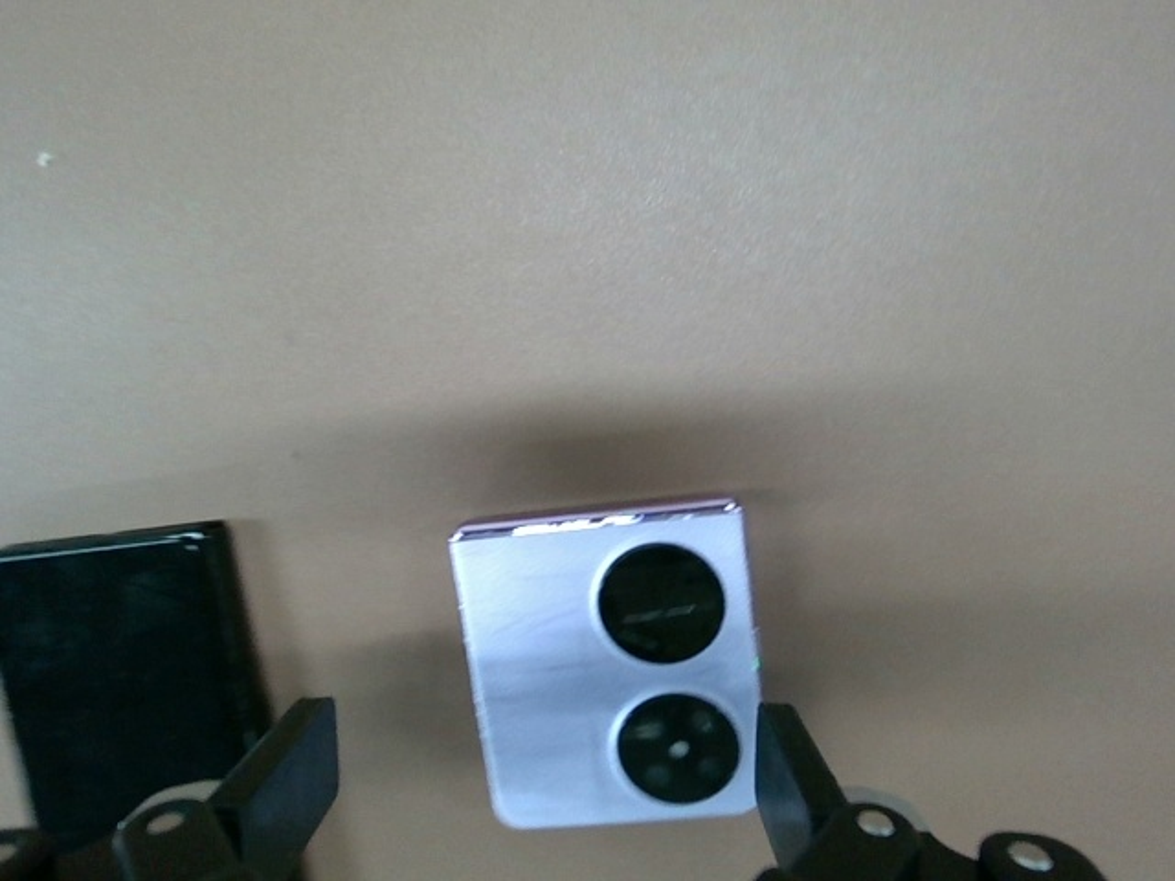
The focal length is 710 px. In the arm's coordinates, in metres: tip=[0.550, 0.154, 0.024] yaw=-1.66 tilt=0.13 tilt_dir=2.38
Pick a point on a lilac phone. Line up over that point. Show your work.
Lilac phone: pixel (610, 663)
Where the gripper would land: (559, 674)
Error right in the picture ≈ 0.013 m
Error up in the picture ≈ 0.003 m
Picture right, in the arm's axes = (cos(yaw), sin(yaw)) = (cos(-1.66), sin(-1.66)) = (-0.089, -0.996)
Picture up, in the arm's axes = (-sin(yaw), cos(yaw)) = (0.996, -0.089)
Move = error right × picture right + error up × picture up = 0.013 × (-0.089, -0.996) + 0.003 × (0.996, -0.089) = (0.002, -0.013) m
Goal = tip + move = (0.550, 0.154) + (0.002, -0.013) = (0.552, 0.141) m
Distance to move = √(0.002² + (-0.013)²) = 0.013 m
Lined up to begin with (within 0.02 m)? 0.013 < 0.02, so yes
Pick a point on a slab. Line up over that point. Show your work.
Slab: pixel (120, 670)
Where the gripper would land: (559, 674)
Error right in the picture ≈ -0.124 m
Error up in the picture ≈ -0.003 m
Picture right, in the arm's axes = (cos(yaw), sin(yaw)) = (cos(-1.66), sin(-1.66)) = (-0.089, -0.996)
Picture up, in the arm's axes = (-sin(yaw), cos(yaw)) = (0.996, -0.089)
Move = error right × picture right + error up × picture up = -0.124 × (-0.089, -0.996) + (-0.003) × (0.996, -0.089) = (0.008, 0.124) m
Goal = tip + move = (0.550, 0.154) + (0.008, 0.124) = (0.558, 0.278) m
Distance to move = √(0.008² + 0.124²) = 0.124 m
Lined up to begin with (within 0.02 m)? 0.124 ≥ 0.02, so no
